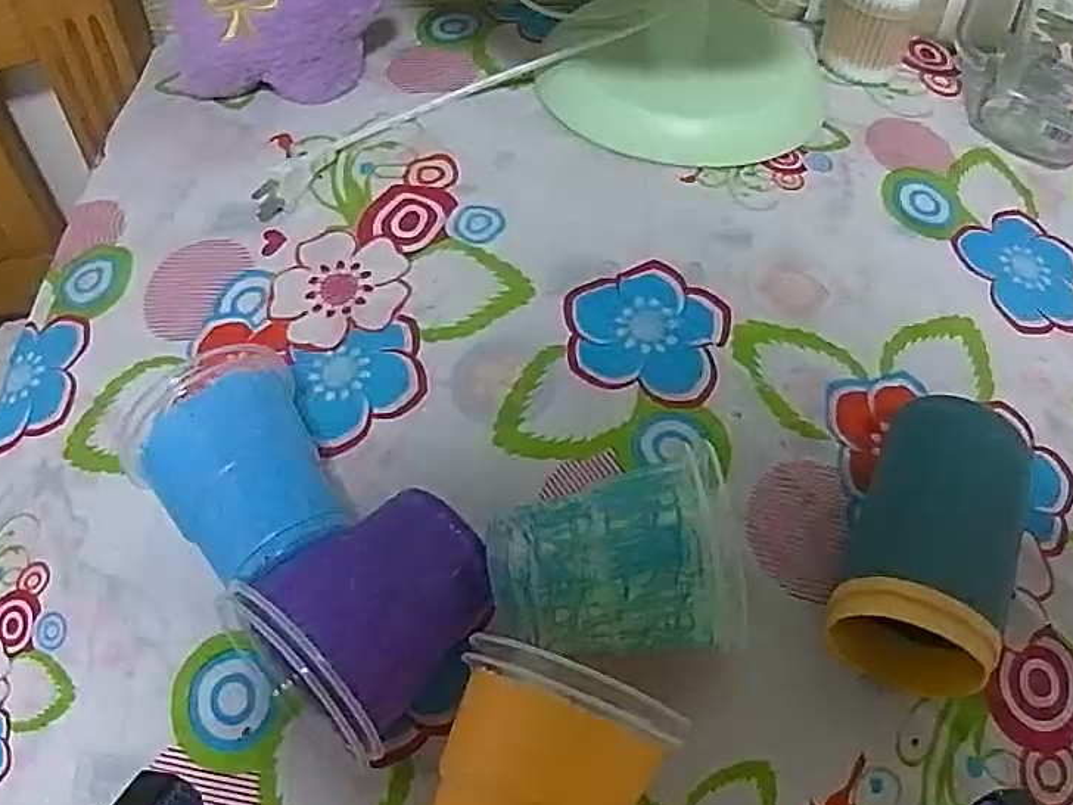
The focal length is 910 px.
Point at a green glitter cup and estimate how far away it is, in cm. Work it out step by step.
Position in the image: (621, 566)
Edge pixels: (610, 480), (622, 653)
Apparent size = √((622 − 610)² + (653 − 480)²) = 173 px
Actual size ≈ 5.8 cm
Distance = focal length × actual size / apparent size = 910 × 5.8 / 173 = 30.5 cm
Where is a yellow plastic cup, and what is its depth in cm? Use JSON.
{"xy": [554, 746], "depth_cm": 25.8}
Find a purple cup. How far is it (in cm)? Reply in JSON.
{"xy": [375, 608], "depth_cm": 28.2}
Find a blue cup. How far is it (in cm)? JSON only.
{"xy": [211, 434], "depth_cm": 30.7}
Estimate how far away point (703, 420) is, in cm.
38.7
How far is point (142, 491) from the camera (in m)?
0.36
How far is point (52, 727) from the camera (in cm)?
31.5
